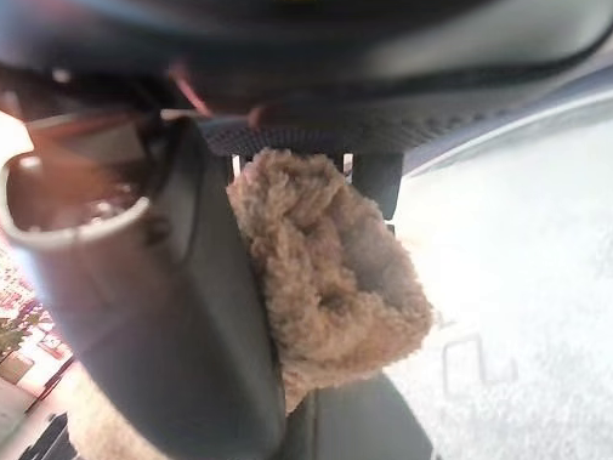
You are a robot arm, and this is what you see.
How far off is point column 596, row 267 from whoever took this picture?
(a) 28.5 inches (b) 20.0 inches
b

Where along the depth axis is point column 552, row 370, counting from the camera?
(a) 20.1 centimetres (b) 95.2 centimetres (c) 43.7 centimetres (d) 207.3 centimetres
c

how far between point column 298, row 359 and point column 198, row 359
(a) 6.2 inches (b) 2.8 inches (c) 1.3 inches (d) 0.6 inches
c

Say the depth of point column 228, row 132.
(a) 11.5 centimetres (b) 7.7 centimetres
b

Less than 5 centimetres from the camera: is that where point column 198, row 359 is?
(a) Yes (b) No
b

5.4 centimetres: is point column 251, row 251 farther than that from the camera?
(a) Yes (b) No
a

